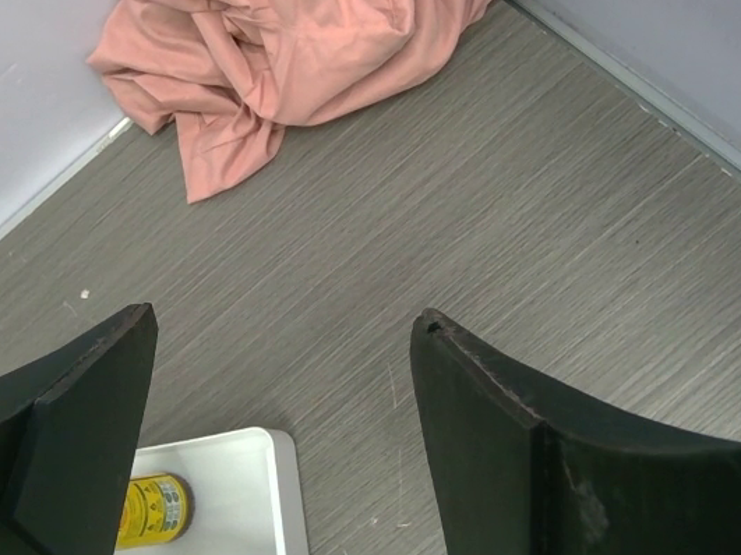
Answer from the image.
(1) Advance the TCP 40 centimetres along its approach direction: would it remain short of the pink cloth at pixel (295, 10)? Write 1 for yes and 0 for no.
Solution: 0
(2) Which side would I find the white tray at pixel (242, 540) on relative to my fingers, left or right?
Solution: For the white tray at pixel (242, 540), it's left.
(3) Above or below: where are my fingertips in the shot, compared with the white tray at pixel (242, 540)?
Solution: The fingertips appear above the white tray at pixel (242, 540) in the shot.
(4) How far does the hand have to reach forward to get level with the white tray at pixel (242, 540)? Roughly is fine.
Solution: 2 centimetres in the pointing direction.
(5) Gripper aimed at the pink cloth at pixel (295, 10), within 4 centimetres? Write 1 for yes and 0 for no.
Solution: 0
